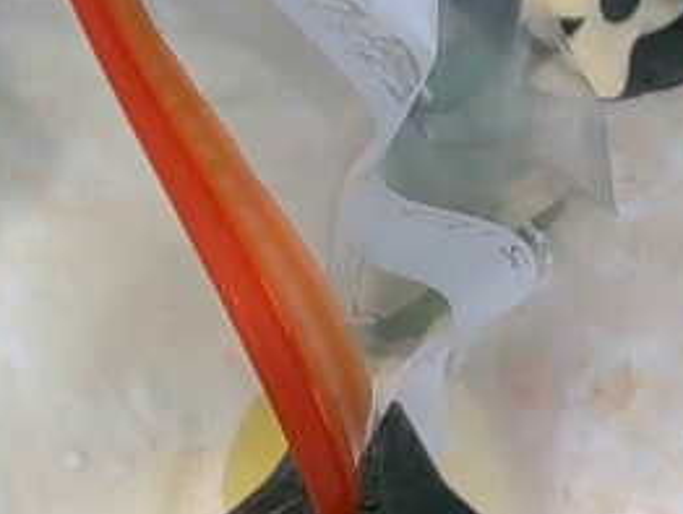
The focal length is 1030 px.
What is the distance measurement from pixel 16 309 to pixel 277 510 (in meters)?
0.302

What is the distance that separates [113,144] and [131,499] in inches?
5.10

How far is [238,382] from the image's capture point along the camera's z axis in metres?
0.371

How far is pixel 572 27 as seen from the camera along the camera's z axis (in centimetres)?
32.0

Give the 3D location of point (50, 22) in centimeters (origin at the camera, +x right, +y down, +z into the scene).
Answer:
(-10.9, -8.8, 38.8)

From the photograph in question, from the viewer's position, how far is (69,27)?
0.388m

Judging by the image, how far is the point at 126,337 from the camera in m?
0.375

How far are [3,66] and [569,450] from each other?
0.827 ft

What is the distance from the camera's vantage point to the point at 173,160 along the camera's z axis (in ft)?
0.342

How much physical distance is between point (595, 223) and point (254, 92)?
5.25 inches

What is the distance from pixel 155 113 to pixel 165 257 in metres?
0.277

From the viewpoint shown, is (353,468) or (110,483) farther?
(110,483)

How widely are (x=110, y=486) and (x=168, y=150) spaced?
0.946 feet

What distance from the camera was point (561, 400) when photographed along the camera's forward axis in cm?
36.5

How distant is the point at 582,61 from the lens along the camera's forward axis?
331mm

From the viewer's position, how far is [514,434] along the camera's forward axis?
365 mm

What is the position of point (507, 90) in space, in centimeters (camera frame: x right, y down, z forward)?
(5.5, -5.5, 33.8)

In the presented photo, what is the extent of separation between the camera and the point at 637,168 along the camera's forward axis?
1.223 ft

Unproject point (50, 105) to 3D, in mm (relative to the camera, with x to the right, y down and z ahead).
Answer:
(-108, -56, 385)

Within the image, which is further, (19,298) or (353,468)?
(19,298)
